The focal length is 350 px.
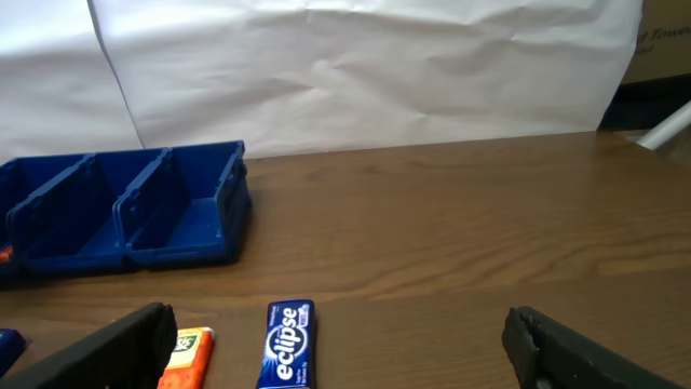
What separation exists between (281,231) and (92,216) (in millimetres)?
237

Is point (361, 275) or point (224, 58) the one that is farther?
point (224, 58)

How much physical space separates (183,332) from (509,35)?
1.939 ft

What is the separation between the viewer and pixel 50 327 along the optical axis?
31.5 centimetres

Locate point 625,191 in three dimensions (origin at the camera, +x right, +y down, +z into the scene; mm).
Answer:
(373, -8, 464)

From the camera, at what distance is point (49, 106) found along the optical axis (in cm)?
54.0

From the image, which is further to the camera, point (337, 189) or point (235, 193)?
point (337, 189)

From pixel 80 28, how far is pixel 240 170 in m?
0.318

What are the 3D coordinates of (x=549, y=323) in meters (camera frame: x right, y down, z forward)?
(0.048, 0.030, 0.083)

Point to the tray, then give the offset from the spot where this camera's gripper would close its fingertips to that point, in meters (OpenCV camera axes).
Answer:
(129, 205), offset (-0.215, -0.023, 0.253)

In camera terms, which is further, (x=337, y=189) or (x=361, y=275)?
(x=337, y=189)

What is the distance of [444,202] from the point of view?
46.4 cm

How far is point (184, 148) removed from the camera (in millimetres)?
458

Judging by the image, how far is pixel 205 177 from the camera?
48.0 cm

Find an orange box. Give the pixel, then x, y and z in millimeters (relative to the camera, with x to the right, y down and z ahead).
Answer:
(186, 354), at (-117, 117, 262)

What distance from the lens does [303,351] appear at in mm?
249

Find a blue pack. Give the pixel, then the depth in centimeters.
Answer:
[288, 345], 25.2 centimeters

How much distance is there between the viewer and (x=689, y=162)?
543 mm

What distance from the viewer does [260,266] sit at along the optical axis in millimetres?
374

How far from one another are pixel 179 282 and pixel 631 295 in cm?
42.5
